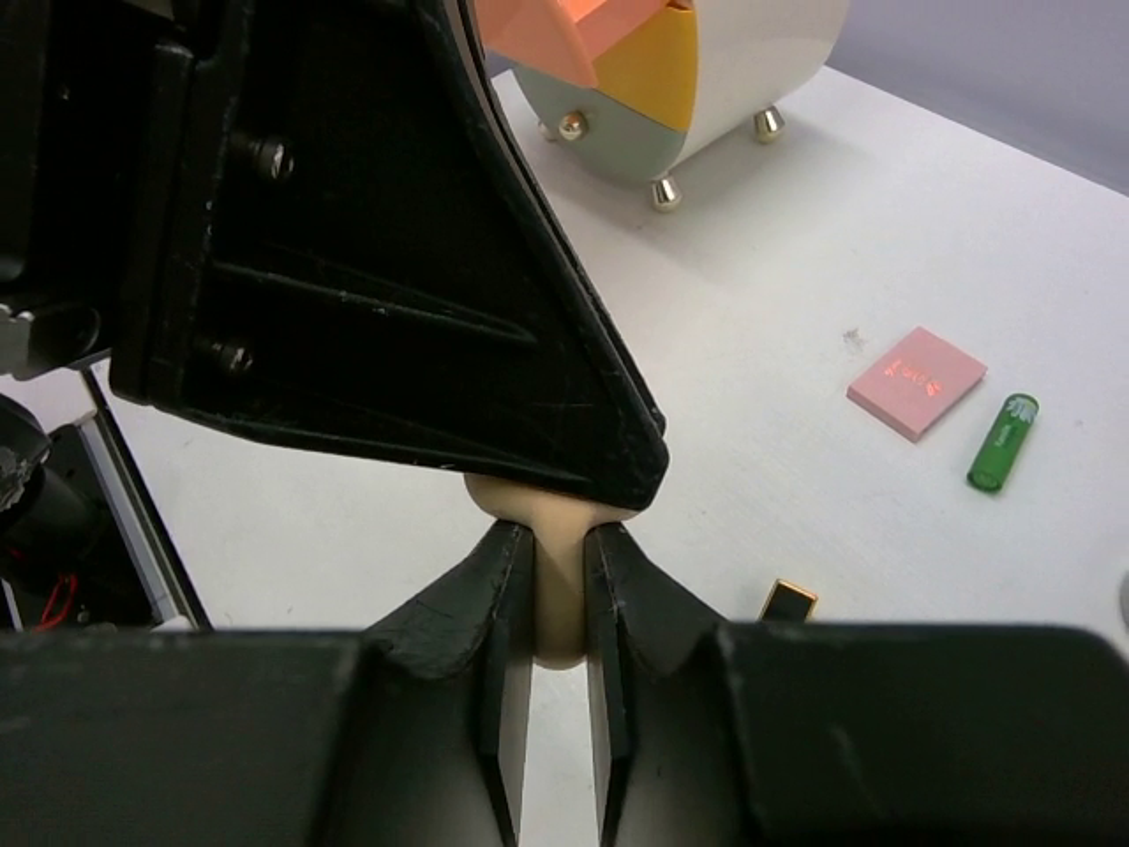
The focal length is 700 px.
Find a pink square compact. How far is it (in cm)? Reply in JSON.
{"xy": [919, 380], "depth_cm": 43.7}
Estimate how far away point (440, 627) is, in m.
0.080
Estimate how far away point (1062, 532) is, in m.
0.379
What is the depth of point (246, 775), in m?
0.030
